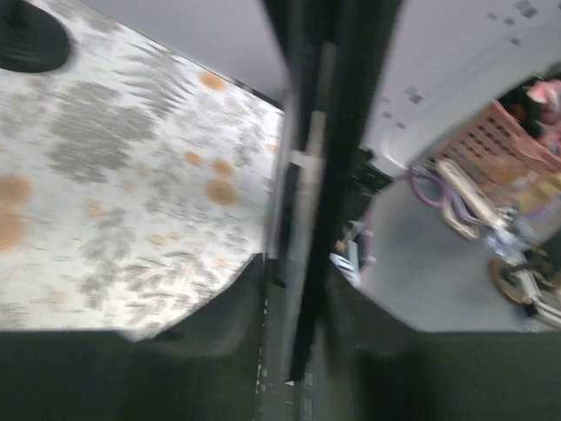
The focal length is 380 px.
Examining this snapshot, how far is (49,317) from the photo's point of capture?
0.967ft

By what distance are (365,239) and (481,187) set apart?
42.7 centimetres

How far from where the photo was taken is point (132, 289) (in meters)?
0.337

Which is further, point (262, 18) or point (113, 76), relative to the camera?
point (262, 18)

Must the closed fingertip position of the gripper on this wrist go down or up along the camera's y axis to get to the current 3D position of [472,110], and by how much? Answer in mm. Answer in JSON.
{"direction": "up", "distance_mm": 112}

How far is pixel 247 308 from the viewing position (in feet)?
0.302

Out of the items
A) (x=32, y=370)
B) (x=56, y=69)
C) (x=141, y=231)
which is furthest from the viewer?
(x=56, y=69)

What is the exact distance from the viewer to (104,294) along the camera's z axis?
0.324 metres

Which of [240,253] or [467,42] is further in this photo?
[240,253]

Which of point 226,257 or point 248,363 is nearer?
point 248,363

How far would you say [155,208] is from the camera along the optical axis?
1.308 ft

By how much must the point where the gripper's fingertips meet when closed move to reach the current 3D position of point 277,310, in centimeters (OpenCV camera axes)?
(-0.9, 8.4, 24.6)

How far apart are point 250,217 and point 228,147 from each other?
113 mm

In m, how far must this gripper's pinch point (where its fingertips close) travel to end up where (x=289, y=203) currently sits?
0.353

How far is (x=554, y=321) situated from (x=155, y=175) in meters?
0.702

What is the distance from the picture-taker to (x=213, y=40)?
64.4 cm

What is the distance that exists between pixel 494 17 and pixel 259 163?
31.6 centimetres

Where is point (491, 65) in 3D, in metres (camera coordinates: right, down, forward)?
(0.178, -0.122, 0.307)

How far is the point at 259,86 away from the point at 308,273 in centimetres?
64.3

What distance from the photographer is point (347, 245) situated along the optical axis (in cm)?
51.4

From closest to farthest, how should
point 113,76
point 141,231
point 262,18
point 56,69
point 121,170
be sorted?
point 141,231
point 121,170
point 56,69
point 113,76
point 262,18

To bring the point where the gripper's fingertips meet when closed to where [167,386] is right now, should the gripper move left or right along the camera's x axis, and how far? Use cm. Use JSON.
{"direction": "left", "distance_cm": 2.0}

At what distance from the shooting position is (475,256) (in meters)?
0.672

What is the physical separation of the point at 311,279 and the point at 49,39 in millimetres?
488

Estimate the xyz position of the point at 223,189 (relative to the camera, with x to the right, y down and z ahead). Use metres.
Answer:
(-0.069, -0.025, 0.462)

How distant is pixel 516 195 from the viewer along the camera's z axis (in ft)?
2.449

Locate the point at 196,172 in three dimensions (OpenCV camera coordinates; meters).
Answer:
(-0.099, -0.045, 0.457)
